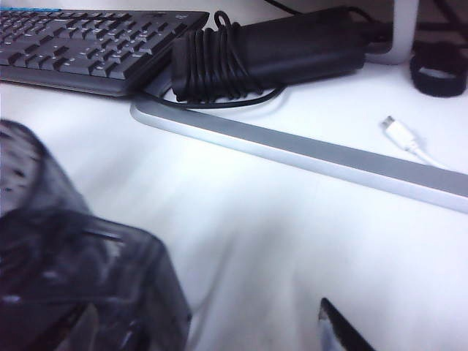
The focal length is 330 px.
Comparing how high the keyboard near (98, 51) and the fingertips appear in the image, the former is higher.
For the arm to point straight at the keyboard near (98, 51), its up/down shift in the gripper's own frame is 2 centimeters up.
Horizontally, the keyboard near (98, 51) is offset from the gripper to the left.
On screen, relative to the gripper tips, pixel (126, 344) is lower.
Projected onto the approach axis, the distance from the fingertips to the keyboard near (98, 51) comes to 25 centimeters.
